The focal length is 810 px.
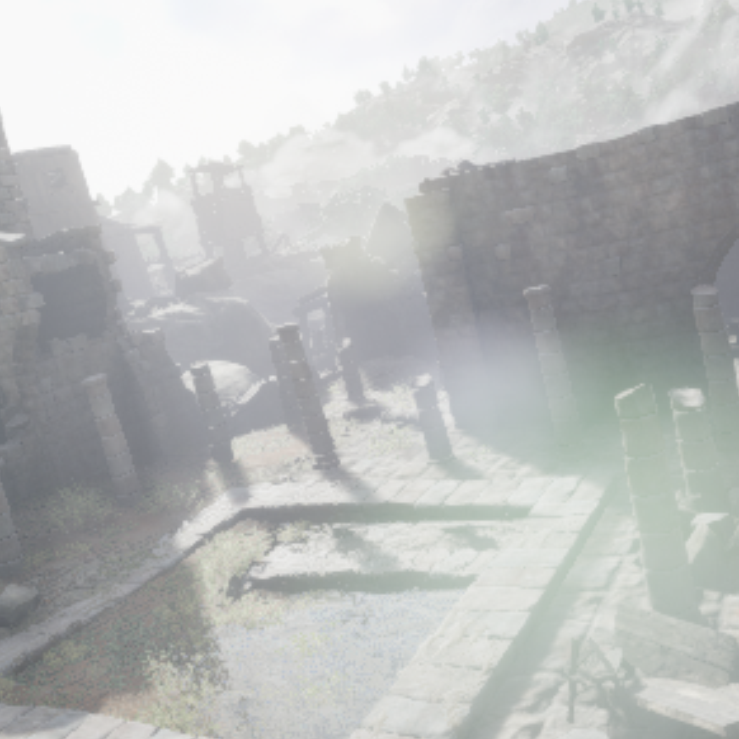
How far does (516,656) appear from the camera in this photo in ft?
36.7

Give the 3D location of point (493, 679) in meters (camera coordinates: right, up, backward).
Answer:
(1.62, -3.89, -10.56)

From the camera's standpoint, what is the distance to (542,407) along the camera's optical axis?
848 inches

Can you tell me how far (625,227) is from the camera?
1907 centimetres

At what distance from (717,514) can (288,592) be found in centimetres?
795

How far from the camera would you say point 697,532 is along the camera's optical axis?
12.1m

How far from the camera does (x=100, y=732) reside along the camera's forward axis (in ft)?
37.8

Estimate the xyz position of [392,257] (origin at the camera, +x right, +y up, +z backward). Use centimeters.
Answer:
(128, 581, -4124)

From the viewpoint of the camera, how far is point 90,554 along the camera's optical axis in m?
18.8

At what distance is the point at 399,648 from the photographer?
12.8m

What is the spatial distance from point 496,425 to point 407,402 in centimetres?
592

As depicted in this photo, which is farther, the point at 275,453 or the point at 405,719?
the point at 275,453

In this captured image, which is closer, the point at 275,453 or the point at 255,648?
the point at 255,648

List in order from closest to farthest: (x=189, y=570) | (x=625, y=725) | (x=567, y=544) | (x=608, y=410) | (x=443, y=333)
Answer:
(x=625, y=725) < (x=567, y=544) < (x=189, y=570) < (x=608, y=410) < (x=443, y=333)

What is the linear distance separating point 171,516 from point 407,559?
7.05m

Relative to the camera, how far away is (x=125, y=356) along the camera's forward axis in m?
24.1

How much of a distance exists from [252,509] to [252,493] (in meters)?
0.82

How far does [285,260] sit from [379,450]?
125 ft

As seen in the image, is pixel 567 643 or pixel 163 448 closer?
pixel 567 643

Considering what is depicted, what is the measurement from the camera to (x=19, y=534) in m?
19.8

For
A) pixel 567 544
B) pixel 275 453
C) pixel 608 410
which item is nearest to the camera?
pixel 567 544

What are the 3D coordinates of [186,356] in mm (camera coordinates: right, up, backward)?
(-8111, 690, -37280)

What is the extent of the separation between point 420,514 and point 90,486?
10.1 metres
